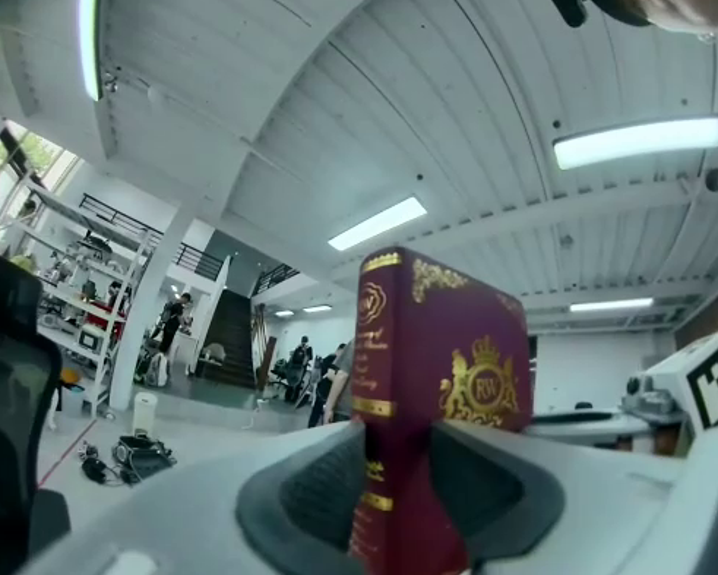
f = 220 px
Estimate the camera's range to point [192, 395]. Depth: 2.55m.
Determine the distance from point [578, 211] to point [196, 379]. 5.83m or so.
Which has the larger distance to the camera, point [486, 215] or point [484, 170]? The farther one is point [486, 215].
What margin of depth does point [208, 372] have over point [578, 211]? Around 2.64m deeper.
